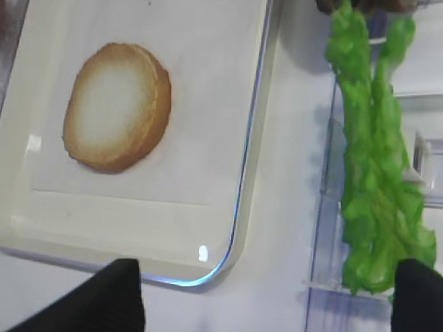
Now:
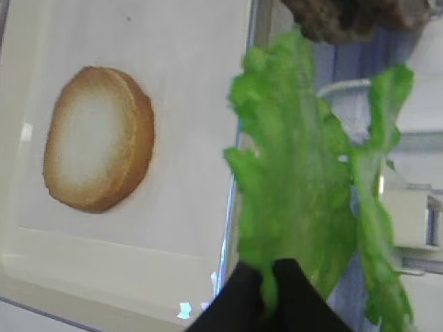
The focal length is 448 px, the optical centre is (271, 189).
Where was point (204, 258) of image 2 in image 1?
[217, 207]
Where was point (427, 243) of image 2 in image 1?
[415, 169]
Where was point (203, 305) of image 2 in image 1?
[215, 247]
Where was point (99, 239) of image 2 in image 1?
[114, 196]
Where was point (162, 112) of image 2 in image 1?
[180, 84]
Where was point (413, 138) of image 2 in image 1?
[401, 101]
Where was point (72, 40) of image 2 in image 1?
[92, 22]
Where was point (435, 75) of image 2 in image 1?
[419, 52]
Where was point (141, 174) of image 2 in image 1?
[159, 137]
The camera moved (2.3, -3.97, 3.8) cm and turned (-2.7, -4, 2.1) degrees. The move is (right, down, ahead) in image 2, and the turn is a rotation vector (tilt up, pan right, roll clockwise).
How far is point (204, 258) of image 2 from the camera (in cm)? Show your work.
Match in image 1: (217, 207)
Lens distortion: small
Corrected for the turn = (217, 207) rotated by (2.7, 4, -2.1) degrees = (249, 187)
Parallax in y = 187 - 258 = -71 px
Pixels from centre = 187 - 189 = -2 px
Depth = (focal length * move down - pixels from centre * move ahead) / parallax = (448 * (-3.97) - (-2) * 3.8) / (-71) = (-1778.56 - (-7.6)) / (-71) = -1770.96 / (-71) = 24.9 cm
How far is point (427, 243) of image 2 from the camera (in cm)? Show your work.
Match in image 1: (415, 169)
Lens distortion: small
Corrected for the turn = (415, 169) rotated by (2.7, 4, -2.1) degrees = (450, 141)
Parallax in y = 141 - 243 = -102 px
Pixels from centre = 141 - 189 = -48 px
Depth = (focal length * move down - pixels from centre * move ahead) / parallax = (448 * (-3.97) - (-48) * 3.8) / (-102) = (-1778.56 - (-182.4)) / (-102) = -1596.16 / (-102) = 15.6 cm
